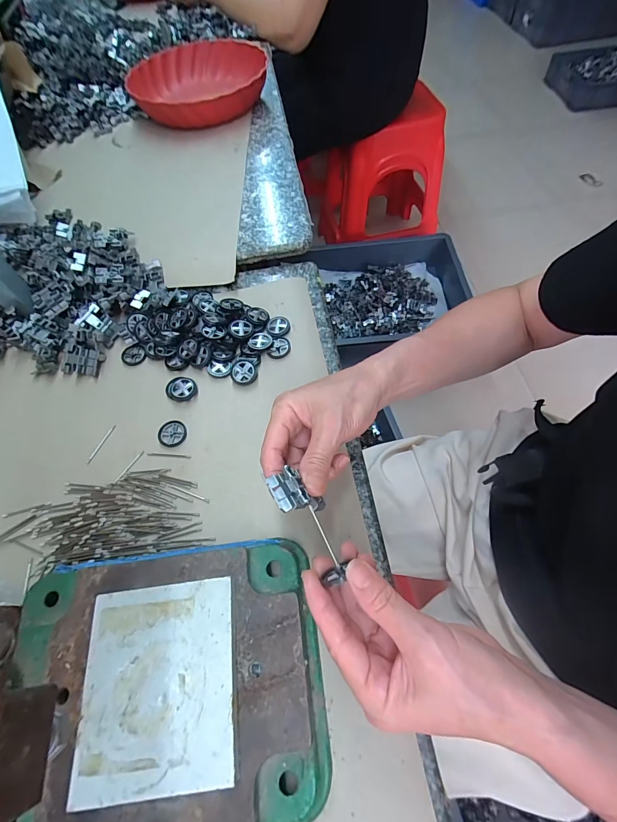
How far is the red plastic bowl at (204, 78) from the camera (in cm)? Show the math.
Opposite edges: (125, 88), (266, 77)
Physical size ≈ 24.8 cm
Size in pixels = √((266 − 125)² + (88 − 77)²) = 141 px
Focal length ≈ 360 px
Distance from the camera = focal length × physical size / size in pixels = 360 × 24.8 / 141 = 63.3 cm
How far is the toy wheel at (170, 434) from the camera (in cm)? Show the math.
Opposite edges: (157, 434), (187, 434)
Physical size ≈ 3.0 cm
Size in pixels = 187 − 157 = 30 px
Distance from the camera = focal length × physical size / size in pixels = 360 × 3.0 / 30 = 36.0 cm
